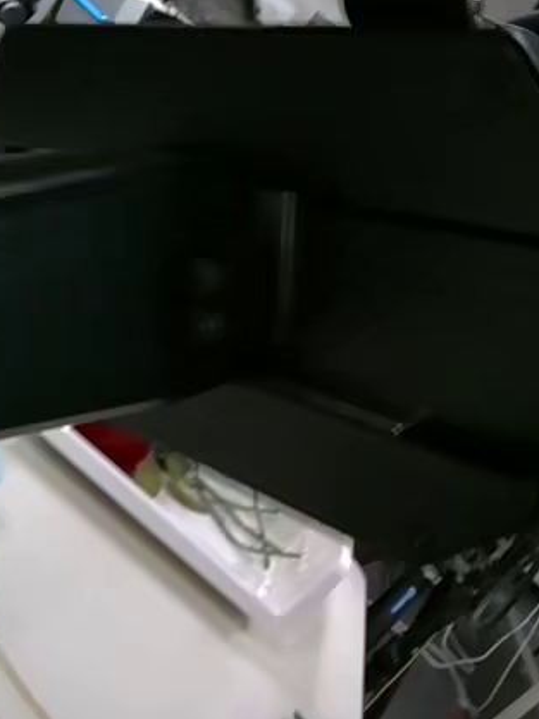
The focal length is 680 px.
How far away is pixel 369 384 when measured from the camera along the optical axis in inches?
3.45

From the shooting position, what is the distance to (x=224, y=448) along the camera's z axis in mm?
102

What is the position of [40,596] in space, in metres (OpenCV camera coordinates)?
(-0.174, 0.181, 0.507)

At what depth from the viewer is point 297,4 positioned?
17.415ft

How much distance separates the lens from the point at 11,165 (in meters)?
0.073

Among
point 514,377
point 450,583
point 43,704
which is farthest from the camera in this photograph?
point 450,583

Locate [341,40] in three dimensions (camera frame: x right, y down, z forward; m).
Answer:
(0.008, -0.036, 0.080)

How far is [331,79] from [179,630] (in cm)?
58.6

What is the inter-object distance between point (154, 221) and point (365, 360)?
0.031m

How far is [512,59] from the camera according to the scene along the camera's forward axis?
2.75 inches

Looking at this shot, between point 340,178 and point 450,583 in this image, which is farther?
point 450,583

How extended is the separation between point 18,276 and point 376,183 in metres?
0.041

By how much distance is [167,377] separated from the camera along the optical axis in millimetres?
86

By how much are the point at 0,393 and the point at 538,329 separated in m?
0.058

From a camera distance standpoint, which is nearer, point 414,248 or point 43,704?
point 414,248

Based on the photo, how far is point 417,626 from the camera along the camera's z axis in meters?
1.161

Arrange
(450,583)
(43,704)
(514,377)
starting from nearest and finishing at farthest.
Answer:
(514,377) < (43,704) < (450,583)

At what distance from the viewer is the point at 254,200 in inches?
3.55

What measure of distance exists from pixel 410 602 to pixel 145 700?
79.6cm

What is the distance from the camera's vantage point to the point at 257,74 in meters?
0.087

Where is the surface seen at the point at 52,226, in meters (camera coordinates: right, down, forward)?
(-0.022, -0.013, 0.072)

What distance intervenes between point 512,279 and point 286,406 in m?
0.033
